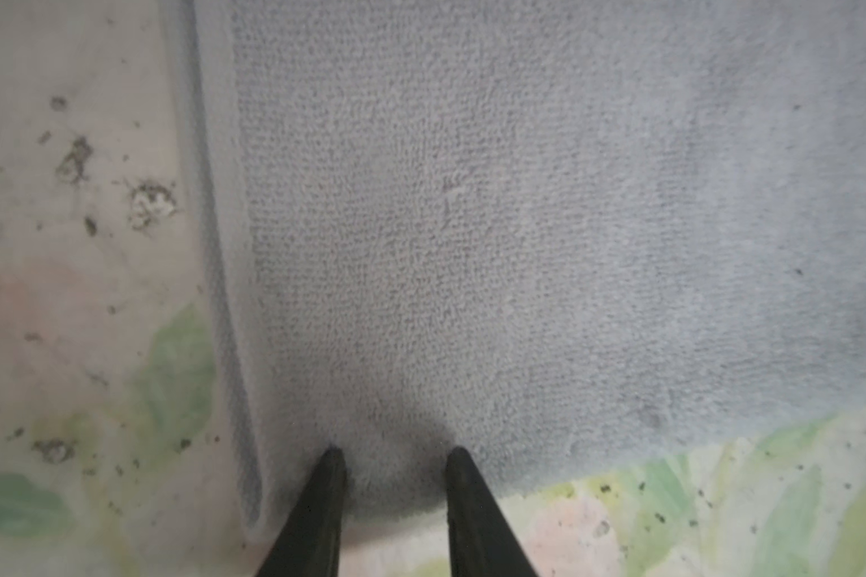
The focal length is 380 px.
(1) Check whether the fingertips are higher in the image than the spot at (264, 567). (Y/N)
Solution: Y
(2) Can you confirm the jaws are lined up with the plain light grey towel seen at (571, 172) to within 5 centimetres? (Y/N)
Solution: N
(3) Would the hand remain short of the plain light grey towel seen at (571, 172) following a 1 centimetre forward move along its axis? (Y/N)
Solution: Y
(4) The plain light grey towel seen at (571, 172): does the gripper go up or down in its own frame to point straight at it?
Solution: up
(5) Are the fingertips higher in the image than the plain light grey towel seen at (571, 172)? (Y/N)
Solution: N
